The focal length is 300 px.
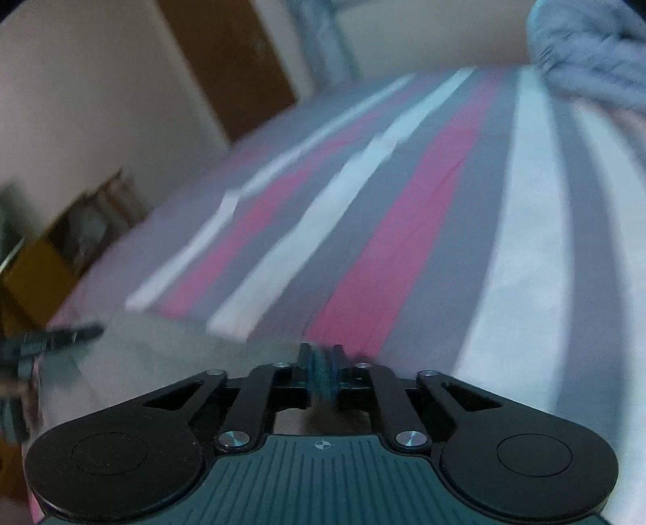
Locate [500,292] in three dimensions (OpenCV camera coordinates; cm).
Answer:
(8.9, 0.8, 13.4)

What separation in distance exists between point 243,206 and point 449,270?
0.834 feet

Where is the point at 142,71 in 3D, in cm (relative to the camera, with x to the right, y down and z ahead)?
(-127.0, -141.8, 137.3)

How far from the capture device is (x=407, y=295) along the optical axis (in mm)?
155

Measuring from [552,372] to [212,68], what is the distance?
83.52 inches

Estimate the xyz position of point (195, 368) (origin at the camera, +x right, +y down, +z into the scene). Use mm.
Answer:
(-77, 53, 156)

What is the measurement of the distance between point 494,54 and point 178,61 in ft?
6.489

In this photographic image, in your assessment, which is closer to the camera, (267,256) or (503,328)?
(503,328)

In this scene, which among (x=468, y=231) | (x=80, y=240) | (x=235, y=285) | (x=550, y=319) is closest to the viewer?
(x=550, y=319)

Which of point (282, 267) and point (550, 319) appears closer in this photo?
point (550, 319)

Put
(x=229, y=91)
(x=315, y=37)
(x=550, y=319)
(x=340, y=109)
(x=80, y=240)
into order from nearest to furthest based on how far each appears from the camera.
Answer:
(x=550, y=319)
(x=340, y=109)
(x=315, y=37)
(x=80, y=240)
(x=229, y=91)

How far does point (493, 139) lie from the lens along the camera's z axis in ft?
0.835

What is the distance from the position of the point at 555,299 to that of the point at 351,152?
0.942ft

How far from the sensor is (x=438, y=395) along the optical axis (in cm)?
7.2

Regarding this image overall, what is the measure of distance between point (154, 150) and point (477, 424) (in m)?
2.190

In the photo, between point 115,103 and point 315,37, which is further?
point 115,103

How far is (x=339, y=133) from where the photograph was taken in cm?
41.7

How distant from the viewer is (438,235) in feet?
0.593

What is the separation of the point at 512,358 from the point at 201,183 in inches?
21.71

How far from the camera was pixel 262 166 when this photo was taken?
42.2 cm

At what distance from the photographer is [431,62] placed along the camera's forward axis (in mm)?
1010

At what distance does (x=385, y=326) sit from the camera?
0.480 feet

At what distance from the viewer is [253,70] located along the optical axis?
4.501 feet
